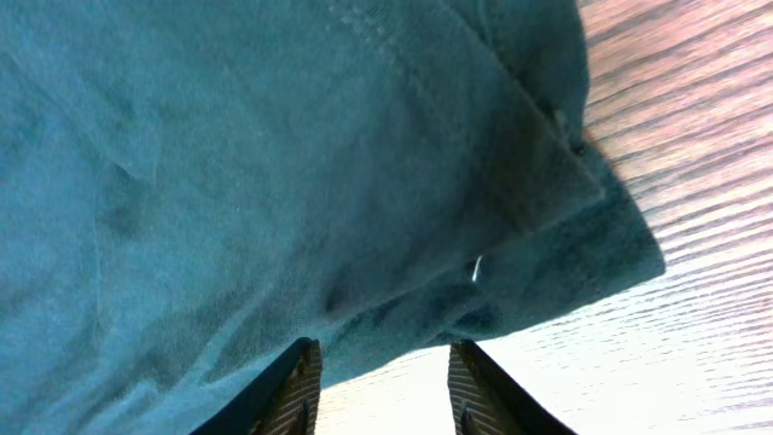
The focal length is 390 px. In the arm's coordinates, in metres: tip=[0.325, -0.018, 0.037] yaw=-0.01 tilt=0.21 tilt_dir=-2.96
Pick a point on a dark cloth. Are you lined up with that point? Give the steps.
Dark cloth: pixel (278, 157)
Spot straight below the gripper: (409, 264)
Gap right in the image ≈ -0.045 m
Gap up in the image ≈ 0.033 m
Image right, in the arm's axes = (cos(yaw), sin(yaw)) = (cos(-0.01), sin(-0.01)) = (1.000, -0.010)
Image up, in the arm's axes = (-sin(yaw), cos(yaw)) = (0.010, 1.000)
Move = gap right × image right + gap up × image up = -0.045 × (1.000, -0.010) + 0.033 × (0.010, 1.000) = (-0.045, 0.033) m
New position = tip + move = (0.325, -0.018) + (-0.045, 0.033) = (0.280, 0.015) m
Length of the move = √((-0.045)² + 0.033²) = 0.056 m
Lined up (within 0.02 m)? 0.056 ≥ 0.02, so no
